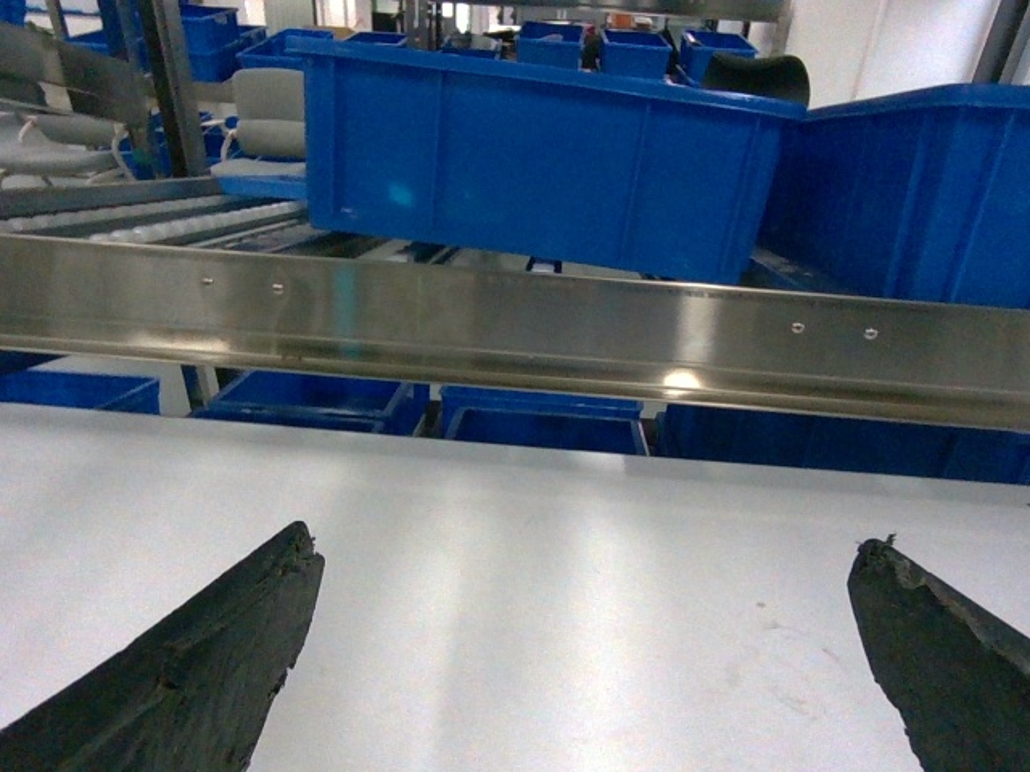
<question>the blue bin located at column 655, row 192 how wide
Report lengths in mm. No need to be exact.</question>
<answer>approx. 165 mm</answer>
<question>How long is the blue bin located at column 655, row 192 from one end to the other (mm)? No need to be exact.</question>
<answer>approx. 429 mm</answer>
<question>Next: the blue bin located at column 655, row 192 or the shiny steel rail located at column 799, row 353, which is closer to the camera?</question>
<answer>the shiny steel rail</answer>
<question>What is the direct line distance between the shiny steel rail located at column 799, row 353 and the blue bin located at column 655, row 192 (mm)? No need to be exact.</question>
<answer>approx. 207 mm</answer>
